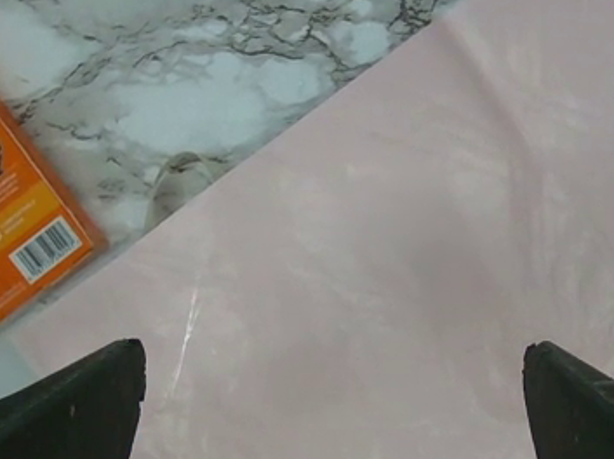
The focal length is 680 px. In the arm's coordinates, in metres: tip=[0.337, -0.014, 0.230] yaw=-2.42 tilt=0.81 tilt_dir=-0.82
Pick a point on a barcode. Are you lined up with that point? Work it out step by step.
Barcode: at (54, 240)
Spot straight below the gripper: (358, 281)
Offset right in the image: about -0.152 m
Offset up in the image: about 0.023 m
Image right, in the arm's axes = (cos(yaw), sin(yaw)) = (cos(-2.42), sin(-2.42)) = (-0.751, -0.661)
Image up, in the arm's axes = (-sin(yaw), cos(yaw)) = (0.661, -0.751)
Move = offset right * image right + offset up * image up = -0.152 * (-0.751, -0.661) + 0.023 * (0.661, -0.751) = (0.129, 0.083) m
Goal = tip + move = (0.337, -0.014) + (0.129, 0.083) = (0.466, 0.069) m
Distance to move = sqrt(0.129^2 + 0.083^2) = 0.153 m
Lined up (within 0.02 m)? 0.153 >= 0.02, so no
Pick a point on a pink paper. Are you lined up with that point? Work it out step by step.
Pink paper: at (607, 162)
Spot straight below the gripper: (358, 281)
Offset right in the image: about 0.129 m
Offset up in the image: about 0.061 m
Image right, in the arm's axes = (cos(yaw), sin(yaw)) = (cos(-2.42), sin(-2.42)) = (-0.751, -0.661)
Image up, in the arm's axes = (-sin(yaw), cos(yaw)) = (0.661, -0.751)
Move = offset right * image right + offset up * image up = 0.129 * (-0.751, -0.661) + 0.061 * (0.661, -0.751) = (-0.057, -0.131) m
Goal = tip + move = (0.337, -0.014) + (-0.057, -0.131) = (0.280, -0.145) m
Distance to move = sqrt((-0.057)^2 + (-0.131)^2) = 0.143 m
Lined up (within 0.02 m)? 0.143 >= 0.02, so no
